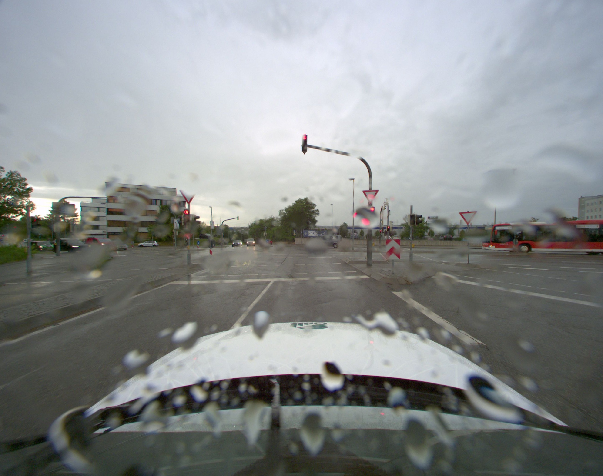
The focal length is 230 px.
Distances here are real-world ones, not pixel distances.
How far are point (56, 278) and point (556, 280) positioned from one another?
2031 centimetres

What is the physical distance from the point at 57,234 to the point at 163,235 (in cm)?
3626

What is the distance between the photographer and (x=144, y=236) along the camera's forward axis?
63.9 m

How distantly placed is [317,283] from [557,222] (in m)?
29.8

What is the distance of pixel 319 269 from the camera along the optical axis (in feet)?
35.4

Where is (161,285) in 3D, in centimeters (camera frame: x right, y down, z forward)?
(-482, 161, 756)

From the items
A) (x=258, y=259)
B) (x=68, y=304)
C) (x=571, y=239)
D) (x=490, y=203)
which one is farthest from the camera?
(x=571, y=239)

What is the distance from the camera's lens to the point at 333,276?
345 inches

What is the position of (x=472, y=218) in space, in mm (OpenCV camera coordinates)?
(9150, -997, 12407)

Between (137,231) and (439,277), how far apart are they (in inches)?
2965

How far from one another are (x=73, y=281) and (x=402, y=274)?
12722 millimetres

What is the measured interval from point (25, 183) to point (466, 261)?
5597 cm

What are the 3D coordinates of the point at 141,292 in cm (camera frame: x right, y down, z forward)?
(-472, 159, 648)

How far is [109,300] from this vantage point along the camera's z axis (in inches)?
219

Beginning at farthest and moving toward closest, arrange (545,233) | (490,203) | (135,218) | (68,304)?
(135,218), (545,233), (490,203), (68,304)

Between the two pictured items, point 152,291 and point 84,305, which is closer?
point 84,305

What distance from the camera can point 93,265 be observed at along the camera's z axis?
14.6 m

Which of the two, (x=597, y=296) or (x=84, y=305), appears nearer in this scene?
(x=84, y=305)

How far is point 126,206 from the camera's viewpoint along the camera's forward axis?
203 feet

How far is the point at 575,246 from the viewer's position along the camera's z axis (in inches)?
827

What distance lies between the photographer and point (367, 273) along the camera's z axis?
8.65m

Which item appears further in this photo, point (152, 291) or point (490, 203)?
point (490, 203)

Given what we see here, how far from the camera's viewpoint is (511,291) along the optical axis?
21.6 feet
